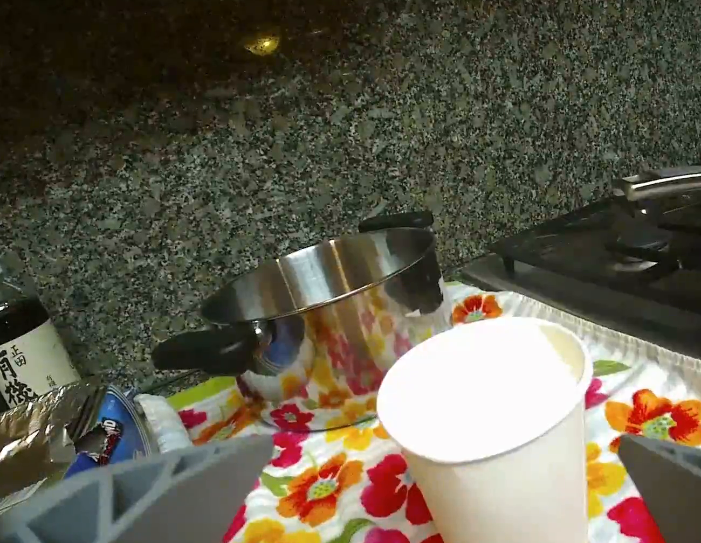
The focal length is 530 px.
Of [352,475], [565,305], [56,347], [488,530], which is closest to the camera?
[488,530]

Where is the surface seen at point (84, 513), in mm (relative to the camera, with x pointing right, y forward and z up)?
(-42, 79, -37)

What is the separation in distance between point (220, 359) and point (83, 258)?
1.016 feet

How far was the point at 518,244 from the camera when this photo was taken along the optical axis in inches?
23.79

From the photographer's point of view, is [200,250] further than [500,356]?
Yes

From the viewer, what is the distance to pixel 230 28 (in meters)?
0.568

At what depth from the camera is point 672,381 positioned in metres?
0.303

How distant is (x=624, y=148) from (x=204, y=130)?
59.7cm

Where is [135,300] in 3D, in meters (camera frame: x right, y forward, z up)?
(-0.234, 0.588, -0.031)

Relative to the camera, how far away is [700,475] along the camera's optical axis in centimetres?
7.4

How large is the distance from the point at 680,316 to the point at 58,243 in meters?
0.588

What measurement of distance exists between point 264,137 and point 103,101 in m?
0.167

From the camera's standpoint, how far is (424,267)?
0.372m

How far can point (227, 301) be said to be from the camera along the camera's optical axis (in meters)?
0.467

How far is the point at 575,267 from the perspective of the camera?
0.489 m

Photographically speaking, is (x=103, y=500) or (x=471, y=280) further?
(x=471, y=280)

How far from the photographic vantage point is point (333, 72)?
0.606m
